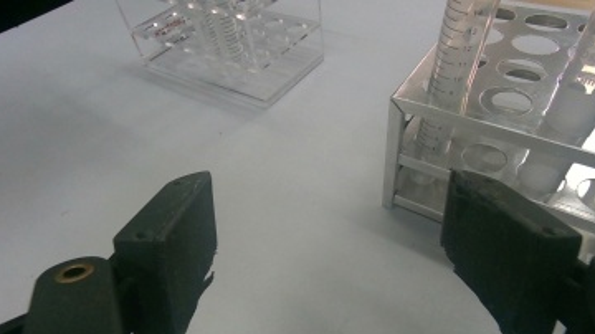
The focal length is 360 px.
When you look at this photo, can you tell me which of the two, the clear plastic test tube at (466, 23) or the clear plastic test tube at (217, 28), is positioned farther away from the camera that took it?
The clear plastic test tube at (217, 28), by depth.

